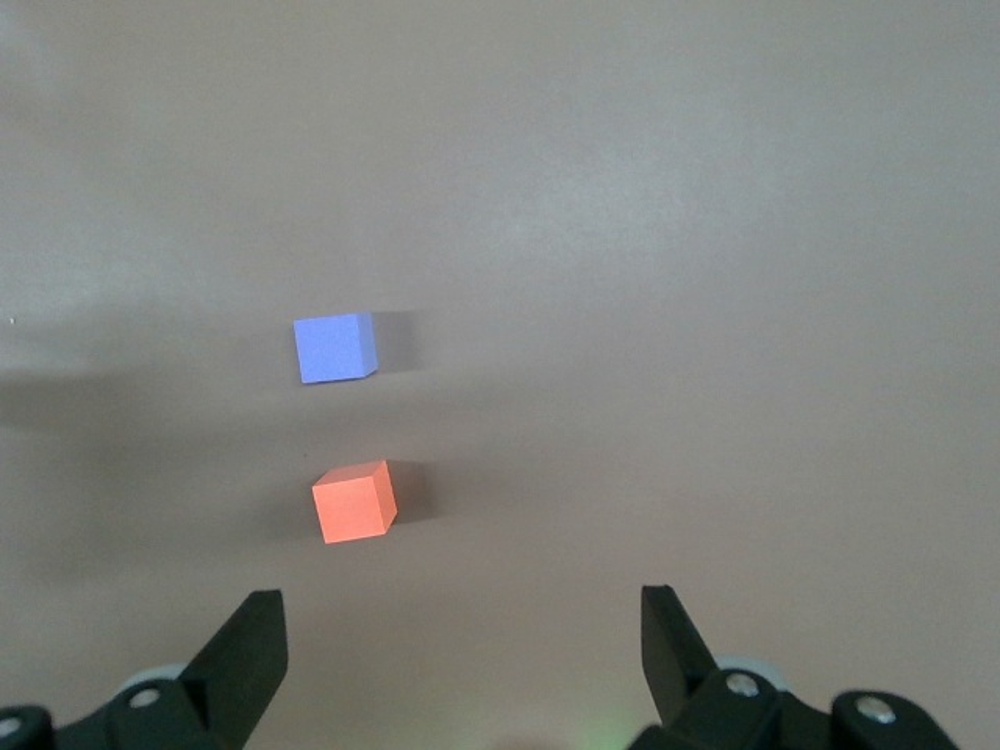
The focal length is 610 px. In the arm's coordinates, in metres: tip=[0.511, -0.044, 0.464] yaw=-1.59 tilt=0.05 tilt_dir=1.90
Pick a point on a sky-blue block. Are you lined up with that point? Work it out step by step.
Sky-blue block: at (335, 344)
Spot straight below the gripper: (511, 374)
Error right in the image ≈ -0.164 m
Error up in the image ≈ 0.038 m
Image right, in the arm's axes = (cos(yaw), sin(yaw)) = (cos(-1.59), sin(-1.59)) = (-0.019, -1.000)
Image up, in the arm's axes = (-sin(yaw), cos(yaw)) = (1.000, -0.019)
Move = error right · image right + error up · image up = -0.164 · (-0.019, -1.000) + 0.038 · (1.000, -0.019) = (0.041, 0.163) m
New position = tip + move = (0.511, -0.044) + (0.041, 0.163) = (0.552, 0.119) m
Distance to move = √(0.041² + 0.163²) = 0.168 m
Lined up (within 0.02 m)? 0.168 ≥ 0.02, so no
